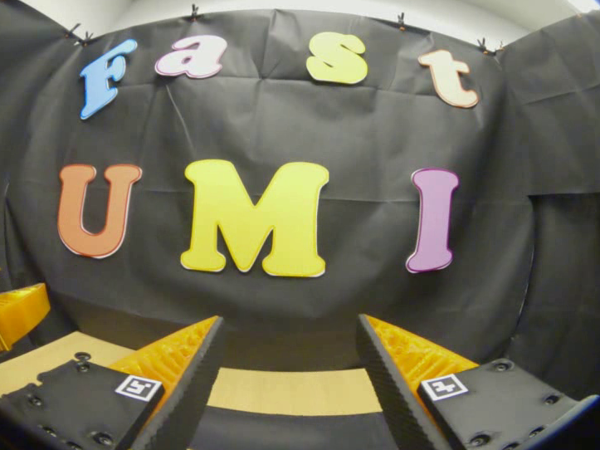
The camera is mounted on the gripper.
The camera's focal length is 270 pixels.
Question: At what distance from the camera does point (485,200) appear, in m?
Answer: roughly 0.651 m

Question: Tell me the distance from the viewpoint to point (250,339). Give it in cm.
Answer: roughly 62.0 cm

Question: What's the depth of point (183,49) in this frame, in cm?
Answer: roughly 57.5 cm

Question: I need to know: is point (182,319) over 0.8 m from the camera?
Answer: no

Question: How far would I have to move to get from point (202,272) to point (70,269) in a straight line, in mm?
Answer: roughly 409 mm

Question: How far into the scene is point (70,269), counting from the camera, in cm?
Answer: roughly 52.7 cm

